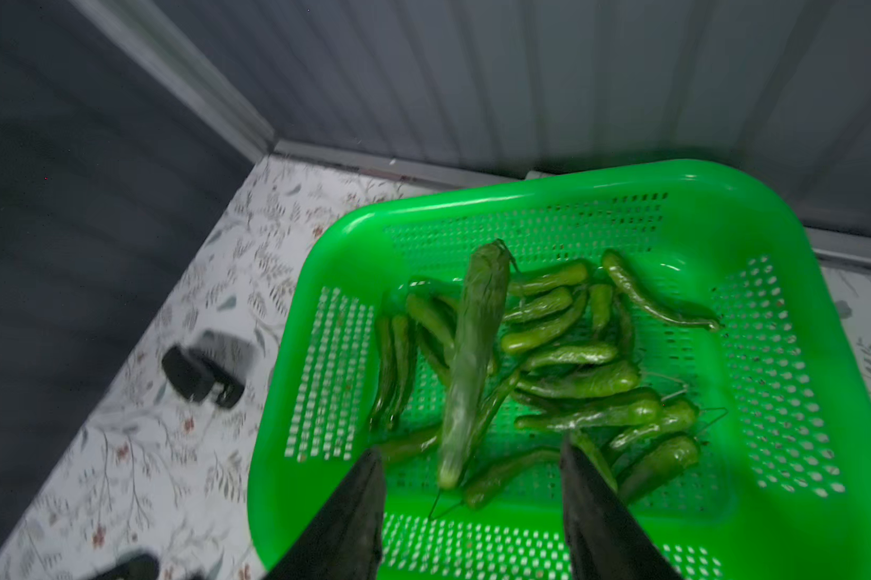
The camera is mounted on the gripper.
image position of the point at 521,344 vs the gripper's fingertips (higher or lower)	Higher.
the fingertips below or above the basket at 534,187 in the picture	Below.
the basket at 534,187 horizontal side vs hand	Right.
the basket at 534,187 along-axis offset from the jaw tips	8.8 in.
